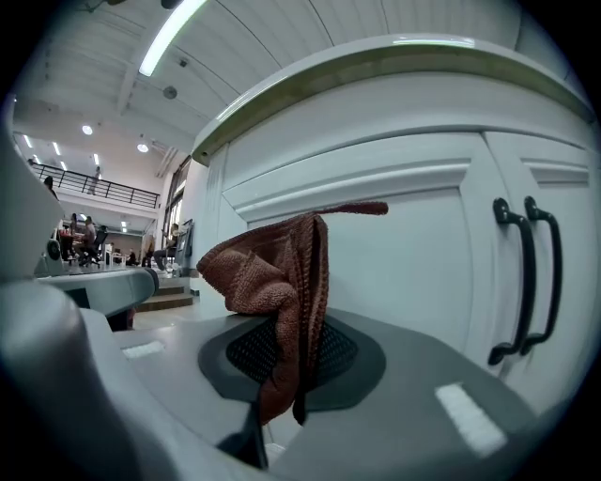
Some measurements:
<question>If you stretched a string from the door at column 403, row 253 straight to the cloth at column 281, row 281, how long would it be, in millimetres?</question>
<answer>84 millimetres.</answer>
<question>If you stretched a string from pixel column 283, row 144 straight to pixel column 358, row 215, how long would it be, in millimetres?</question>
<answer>109 millimetres.</answer>
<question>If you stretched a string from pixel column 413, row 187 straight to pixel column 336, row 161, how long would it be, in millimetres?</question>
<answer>63 millimetres.</answer>
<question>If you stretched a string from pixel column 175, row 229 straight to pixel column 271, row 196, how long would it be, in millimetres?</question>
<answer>4042 millimetres.</answer>
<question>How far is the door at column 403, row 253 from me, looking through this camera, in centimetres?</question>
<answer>8.5 centimetres.</answer>
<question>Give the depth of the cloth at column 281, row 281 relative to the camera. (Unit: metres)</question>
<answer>0.083 metres.</answer>
